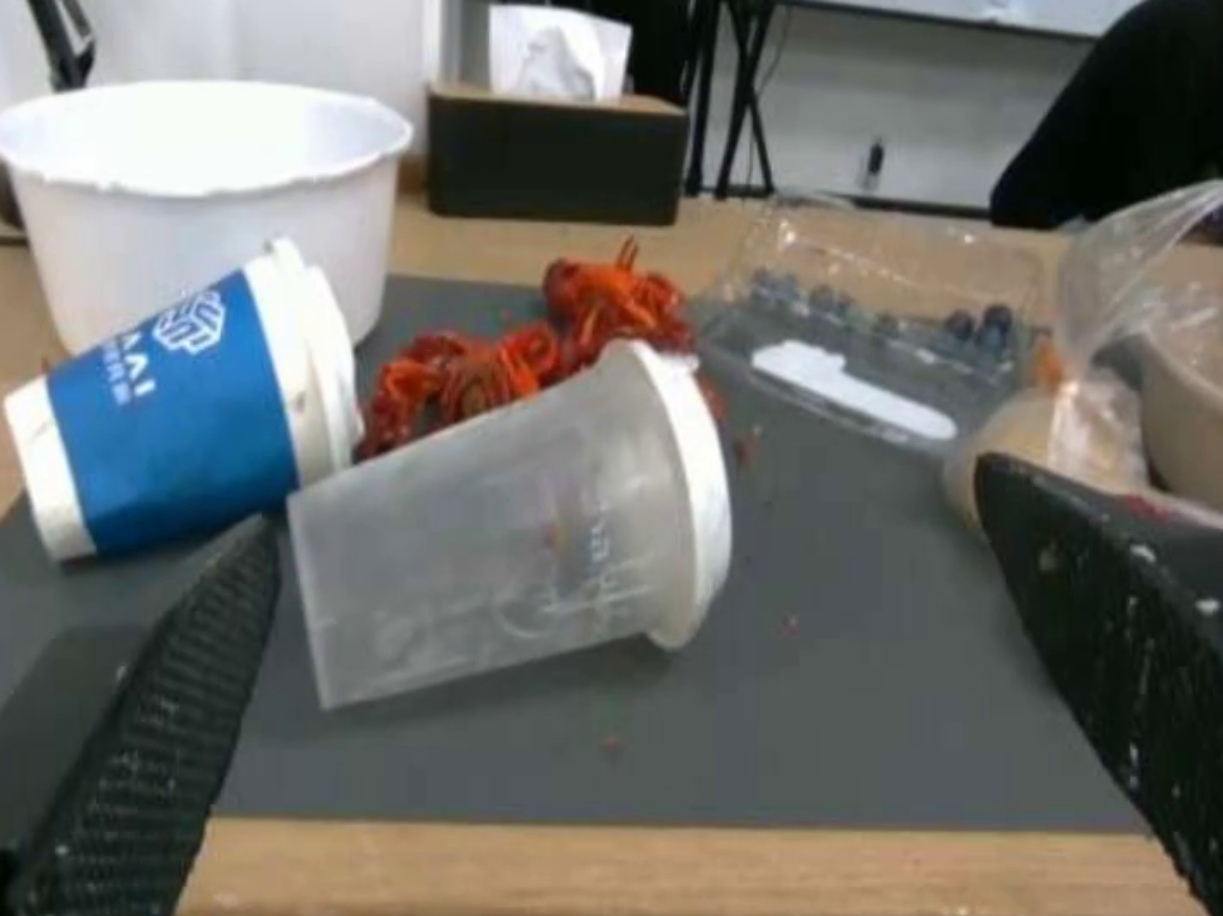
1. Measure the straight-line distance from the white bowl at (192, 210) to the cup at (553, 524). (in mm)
232 millimetres
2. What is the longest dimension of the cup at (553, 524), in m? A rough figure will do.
0.15 metres
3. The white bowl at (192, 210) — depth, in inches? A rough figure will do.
16 inches
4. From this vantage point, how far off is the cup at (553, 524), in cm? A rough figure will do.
28 centimetres
